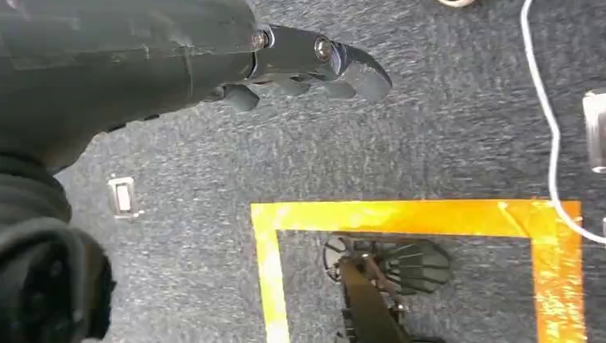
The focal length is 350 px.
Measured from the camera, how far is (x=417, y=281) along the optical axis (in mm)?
542

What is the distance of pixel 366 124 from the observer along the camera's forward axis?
1.850ft

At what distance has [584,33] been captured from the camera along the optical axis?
0.416 m

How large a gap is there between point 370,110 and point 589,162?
296mm

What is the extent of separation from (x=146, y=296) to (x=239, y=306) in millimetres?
317

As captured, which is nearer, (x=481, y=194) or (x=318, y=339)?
(x=481, y=194)

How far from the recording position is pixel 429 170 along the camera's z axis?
1.732 feet

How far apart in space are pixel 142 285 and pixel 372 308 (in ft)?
2.480

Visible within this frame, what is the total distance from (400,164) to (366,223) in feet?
0.382

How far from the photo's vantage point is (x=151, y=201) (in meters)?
0.849

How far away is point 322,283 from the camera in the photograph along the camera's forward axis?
655 mm

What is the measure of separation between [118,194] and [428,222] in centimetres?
76.4

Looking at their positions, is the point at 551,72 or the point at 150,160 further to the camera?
the point at 150,160

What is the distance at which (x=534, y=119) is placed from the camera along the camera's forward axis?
45.3 centimetres

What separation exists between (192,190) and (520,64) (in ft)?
2.127

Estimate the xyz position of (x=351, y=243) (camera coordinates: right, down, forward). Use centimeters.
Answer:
(8.1, 12.0, 58.6)

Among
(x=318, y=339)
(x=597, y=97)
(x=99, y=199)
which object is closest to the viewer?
(x=597, y=97)

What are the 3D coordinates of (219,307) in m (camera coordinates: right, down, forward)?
(-0.190, 0.311, 0.800)

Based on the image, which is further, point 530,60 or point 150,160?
point 150,160

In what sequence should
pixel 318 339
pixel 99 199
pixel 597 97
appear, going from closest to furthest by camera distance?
pixel 597 97 < pixel 318 339 < pixel 99 199

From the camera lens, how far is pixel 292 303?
69.5cm

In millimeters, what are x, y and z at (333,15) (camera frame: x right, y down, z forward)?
(49, -252, 557)

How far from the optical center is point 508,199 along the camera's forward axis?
0.482 meters
